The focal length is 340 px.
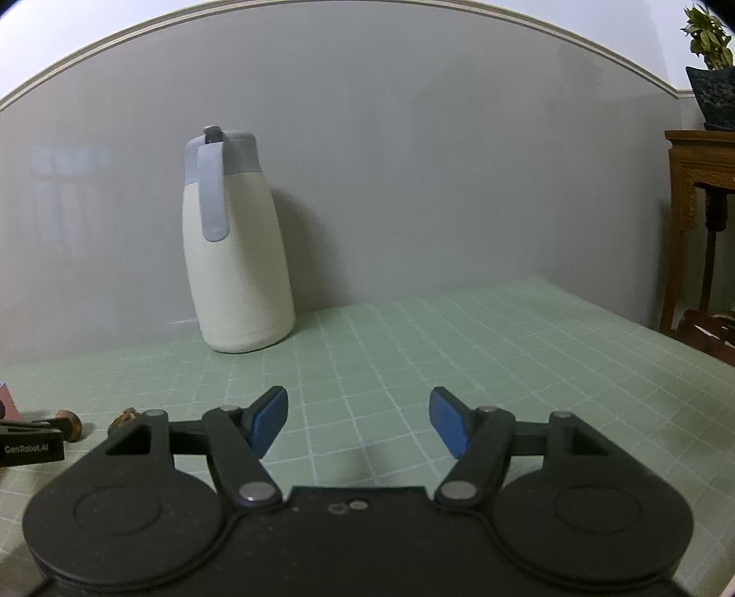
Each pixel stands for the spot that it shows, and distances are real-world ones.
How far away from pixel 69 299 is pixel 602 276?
108.0cm

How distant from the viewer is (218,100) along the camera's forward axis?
41.0cm

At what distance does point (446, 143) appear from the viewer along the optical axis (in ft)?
1.613

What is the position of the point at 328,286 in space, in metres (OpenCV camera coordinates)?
(-0.049, -0.040, 0.521)

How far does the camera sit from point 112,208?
419 mm

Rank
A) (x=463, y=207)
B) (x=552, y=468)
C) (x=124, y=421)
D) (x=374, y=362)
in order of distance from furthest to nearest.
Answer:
(x=463, y=207) → (x=374, y=362) → (x=124, y=421) → (x=552, y=468)

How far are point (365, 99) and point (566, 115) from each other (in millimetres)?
420

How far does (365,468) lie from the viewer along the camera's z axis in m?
0.203

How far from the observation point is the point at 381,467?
0.664 feet

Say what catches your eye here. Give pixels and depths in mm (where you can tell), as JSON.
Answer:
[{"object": "mat", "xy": [458, 358], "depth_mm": 332}, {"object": "potted plant", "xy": [714, 96]}]

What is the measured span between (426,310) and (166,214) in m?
0.414

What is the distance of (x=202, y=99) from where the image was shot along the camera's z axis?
404 mm

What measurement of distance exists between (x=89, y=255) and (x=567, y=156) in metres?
0.892

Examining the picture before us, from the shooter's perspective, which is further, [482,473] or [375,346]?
[375,346]

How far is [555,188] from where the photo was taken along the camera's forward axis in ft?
1.805

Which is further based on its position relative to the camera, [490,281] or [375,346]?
[490,281]

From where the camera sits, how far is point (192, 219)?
13.59 inches

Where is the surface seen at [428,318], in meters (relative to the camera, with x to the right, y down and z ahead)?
(0.090, 0.008, 0.442)
